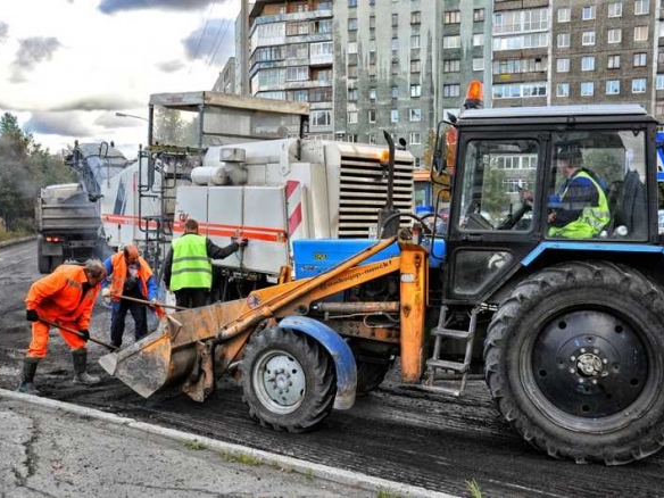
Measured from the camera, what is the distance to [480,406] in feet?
20.6

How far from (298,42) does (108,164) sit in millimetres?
52165

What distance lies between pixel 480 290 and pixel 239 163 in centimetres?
494

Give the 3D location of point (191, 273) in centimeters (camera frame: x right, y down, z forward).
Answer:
(-167, 29, 819)

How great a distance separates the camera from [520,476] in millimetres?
4557

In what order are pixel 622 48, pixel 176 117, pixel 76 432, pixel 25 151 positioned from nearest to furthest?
pixel 76 432 < pixel 176 117 < pixel 25 151 < pixel 622 48

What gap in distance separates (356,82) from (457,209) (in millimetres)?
60335

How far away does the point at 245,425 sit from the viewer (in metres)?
5.70

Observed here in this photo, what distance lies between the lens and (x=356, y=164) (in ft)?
28.0

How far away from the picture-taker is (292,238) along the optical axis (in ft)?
27.1

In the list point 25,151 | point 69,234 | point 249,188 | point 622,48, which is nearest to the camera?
point 249,188

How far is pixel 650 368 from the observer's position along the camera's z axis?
4.63 meters

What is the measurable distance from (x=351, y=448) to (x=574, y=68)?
189ft

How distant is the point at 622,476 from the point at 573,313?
1.11m

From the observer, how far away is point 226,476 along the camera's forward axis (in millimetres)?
4440

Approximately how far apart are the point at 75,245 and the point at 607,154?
1562cm

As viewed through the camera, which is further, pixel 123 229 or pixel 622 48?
pixel 622 48

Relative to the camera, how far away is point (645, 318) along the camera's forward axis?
4.55 metres

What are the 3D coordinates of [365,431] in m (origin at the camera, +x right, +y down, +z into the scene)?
(0.27, 1.48, 5.59)

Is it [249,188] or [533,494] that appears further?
[249,188]

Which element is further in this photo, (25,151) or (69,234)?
(25,151)

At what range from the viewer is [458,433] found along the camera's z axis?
5517mm

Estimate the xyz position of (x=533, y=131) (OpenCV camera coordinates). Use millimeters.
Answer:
(1458, -850, 4983)
